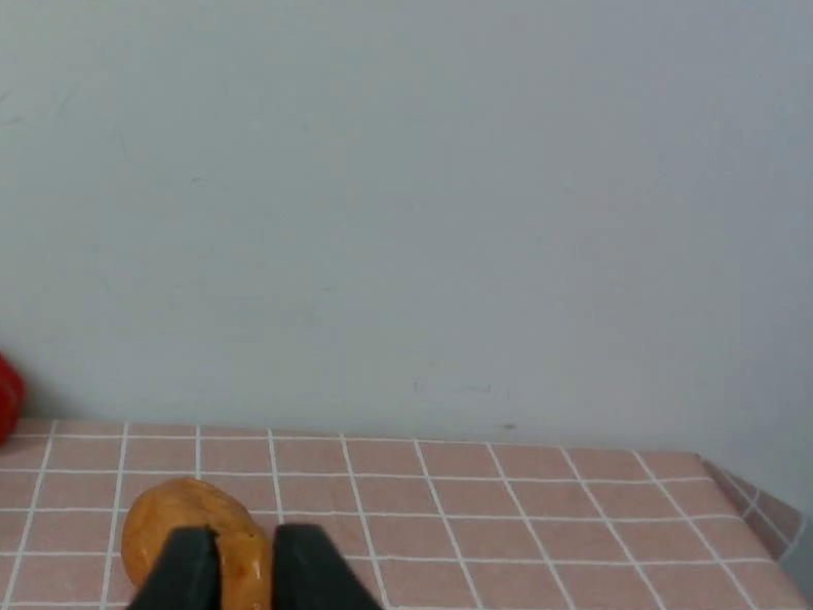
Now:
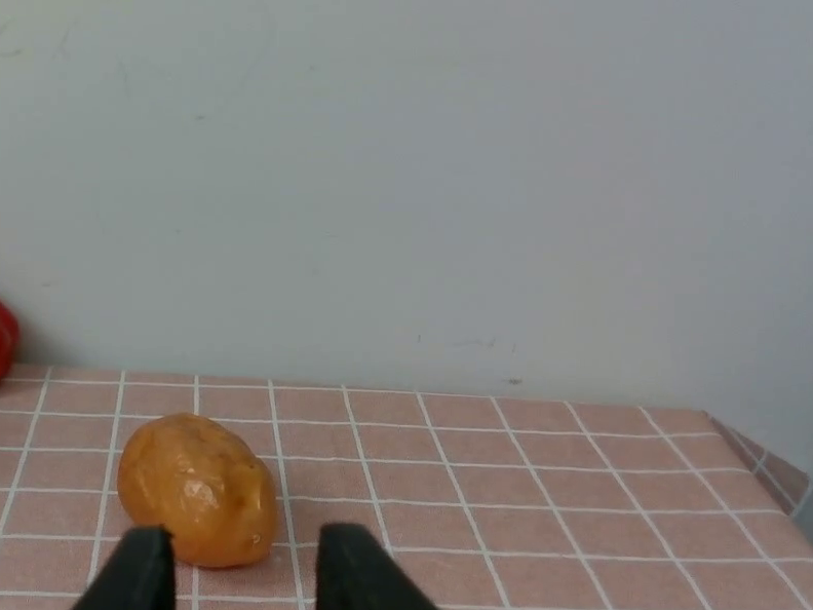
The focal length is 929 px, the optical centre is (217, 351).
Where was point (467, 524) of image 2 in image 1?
[463, 580]
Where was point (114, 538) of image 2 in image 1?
[119, 602]
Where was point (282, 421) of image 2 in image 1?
[282, 474]
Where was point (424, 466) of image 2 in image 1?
[421, 519]
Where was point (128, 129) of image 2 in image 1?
[127, 195]
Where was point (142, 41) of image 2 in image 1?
[138, 112]
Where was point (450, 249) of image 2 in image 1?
[443, 302]
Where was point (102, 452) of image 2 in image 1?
[106, 511]
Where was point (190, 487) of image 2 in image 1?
hidden
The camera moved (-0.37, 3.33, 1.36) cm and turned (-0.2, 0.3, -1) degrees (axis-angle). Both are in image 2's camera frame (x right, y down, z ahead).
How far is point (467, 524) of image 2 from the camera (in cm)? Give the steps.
Match in image 1: (463, 580)
Lens distortion: small
Corrected for the turn = (463, 580) rotated by (0.2, -0.3, 1) degrees = (454, 580)
Shift in y = 580 - 524 = 56 px
Pixels from centre = 580 - 351 = 229 px
Depth = (focal length · move down - pixels from centre · move ahead) / shift = (929 · 3.33 - 229 · 1.36) / 56 = (3093.57 - 311.44) / 56 = 2782.13 / 56 = 49.7 cm
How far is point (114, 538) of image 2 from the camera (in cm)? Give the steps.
Match in image 1: (119, 602)
Lens distortion: small
Corrected for the turn = (119, 602) rotated by (0.2, -0.3, 1) degrees = (110, 597)
Shift in y = 597 - 538 = 59 px
Pixels from centre = 597 - 351 = 246 px
Depth = (focal length · move down - pixels from centre · move ahead) / shift = (929 · 3.33 - 246 · 1.36) / 59 = (3093.57 - 334.56) / 59 = 2759.01 / 59 = 46.8 cm
